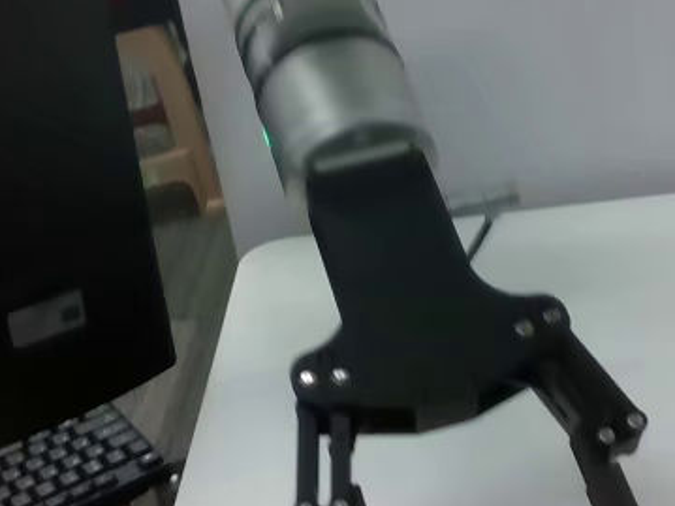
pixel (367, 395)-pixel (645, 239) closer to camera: pixel (367, 395)
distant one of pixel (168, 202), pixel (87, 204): pixel (168, 202)
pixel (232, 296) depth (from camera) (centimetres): 69.3
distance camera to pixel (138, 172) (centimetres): 74.0
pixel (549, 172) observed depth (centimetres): 75.8
